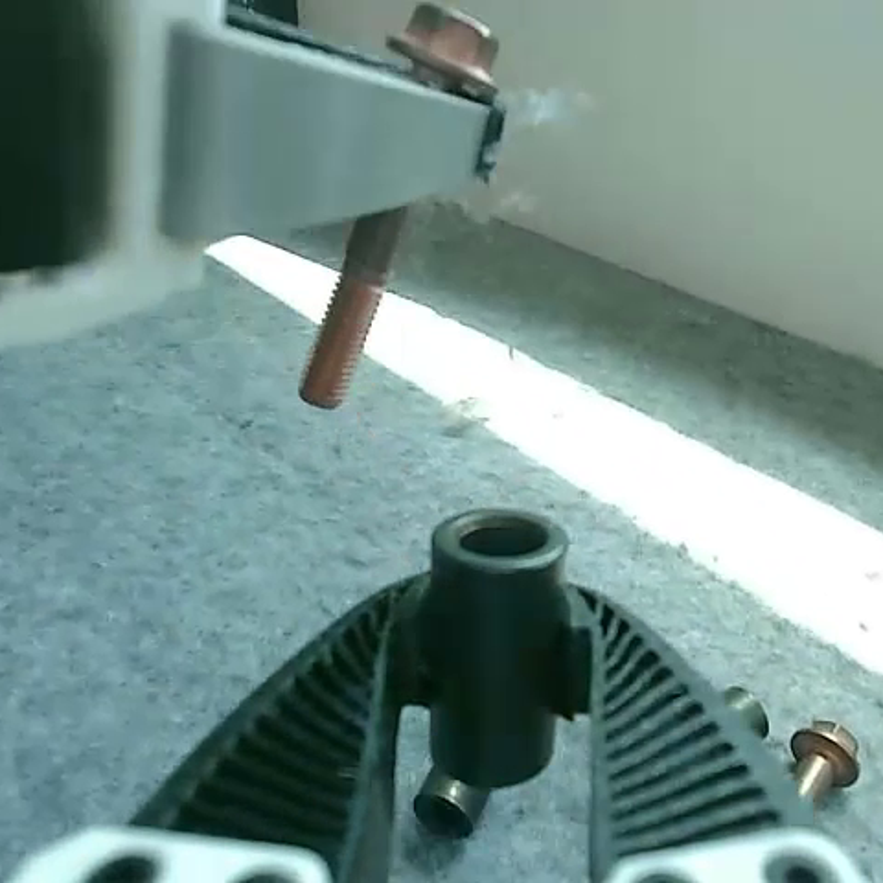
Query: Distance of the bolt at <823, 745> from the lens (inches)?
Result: 9.6 inches
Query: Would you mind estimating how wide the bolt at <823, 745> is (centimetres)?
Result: 1.7 centimetres
